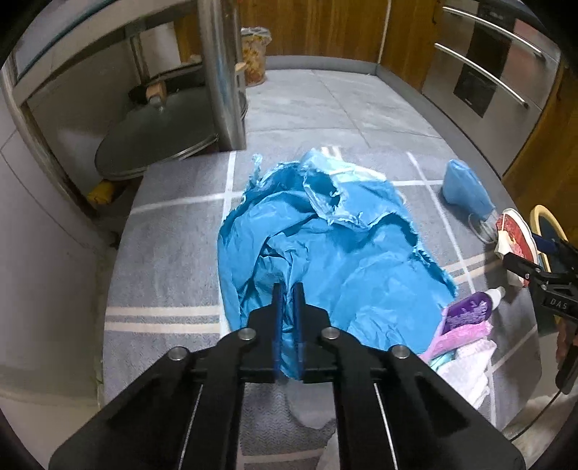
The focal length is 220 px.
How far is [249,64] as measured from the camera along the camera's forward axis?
789 millimetres

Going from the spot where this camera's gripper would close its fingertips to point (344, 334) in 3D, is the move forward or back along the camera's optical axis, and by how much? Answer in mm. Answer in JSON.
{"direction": "back", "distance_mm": 54}

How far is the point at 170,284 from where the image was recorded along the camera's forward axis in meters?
0.173

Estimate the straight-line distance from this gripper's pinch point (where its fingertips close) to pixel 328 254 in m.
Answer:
0.038

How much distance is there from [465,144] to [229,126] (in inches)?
34.90

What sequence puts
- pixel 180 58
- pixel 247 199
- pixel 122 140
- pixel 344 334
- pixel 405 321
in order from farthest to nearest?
pixel 180 58
pixel 122 140
pixel 247 199
pixel 405 321
pixel 344 334

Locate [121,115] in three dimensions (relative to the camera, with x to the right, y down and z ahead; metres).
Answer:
(-0.503, -0.369, 0.461)

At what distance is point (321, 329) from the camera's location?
0.082 meters

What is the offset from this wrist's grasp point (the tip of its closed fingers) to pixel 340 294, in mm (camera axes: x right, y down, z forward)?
(33, 0, 1)

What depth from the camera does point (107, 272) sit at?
1.300 feet

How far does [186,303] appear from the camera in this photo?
166 millimetres

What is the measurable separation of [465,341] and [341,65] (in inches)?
58.35

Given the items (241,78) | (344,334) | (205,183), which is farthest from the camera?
(241,78)

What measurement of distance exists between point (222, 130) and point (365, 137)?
0.580m

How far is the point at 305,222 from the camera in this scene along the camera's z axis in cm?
15.2

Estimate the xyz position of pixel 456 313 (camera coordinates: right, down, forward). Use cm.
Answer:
(13.8, 6.2, 13.5)

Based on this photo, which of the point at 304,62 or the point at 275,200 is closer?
the point at 275,200

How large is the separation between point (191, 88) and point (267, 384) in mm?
577

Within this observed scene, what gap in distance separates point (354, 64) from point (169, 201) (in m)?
1.431

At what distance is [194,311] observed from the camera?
163mm

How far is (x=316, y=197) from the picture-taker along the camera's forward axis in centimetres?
15.7

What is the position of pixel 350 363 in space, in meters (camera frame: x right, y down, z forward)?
(0.020, 0.040, 0.061)

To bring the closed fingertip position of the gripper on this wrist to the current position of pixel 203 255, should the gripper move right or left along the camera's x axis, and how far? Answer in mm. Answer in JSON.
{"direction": "left", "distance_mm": 73}

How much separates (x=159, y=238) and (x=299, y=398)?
0.190 metres

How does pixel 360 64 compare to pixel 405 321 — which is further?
pixel 360 64

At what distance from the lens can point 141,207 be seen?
21.6 centimetres

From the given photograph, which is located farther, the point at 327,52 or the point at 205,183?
the point at 327,52
